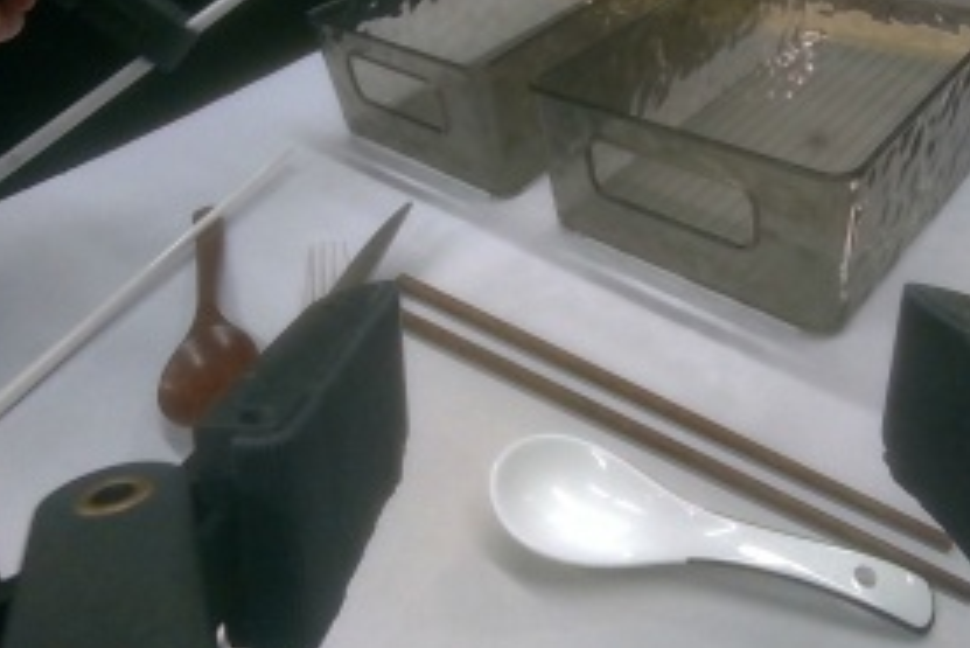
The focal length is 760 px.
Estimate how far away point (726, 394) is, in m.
0.29
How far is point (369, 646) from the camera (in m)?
0.23
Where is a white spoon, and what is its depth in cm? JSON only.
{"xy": [586, 513], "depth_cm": 24.8}
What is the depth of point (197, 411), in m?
0.30
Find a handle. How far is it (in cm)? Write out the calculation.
Pixel: (838, 569)
Opposite edges: (713, 535), (933, 606)
Apparent size = √((933 − 713)² + (606 − 535)²) = 231 px
Physical size ≈ 6.3 cm
Distance = focal length × physical size ÷ apparent size = 760 × 6.3 ÷ 231 = 20.7 cm
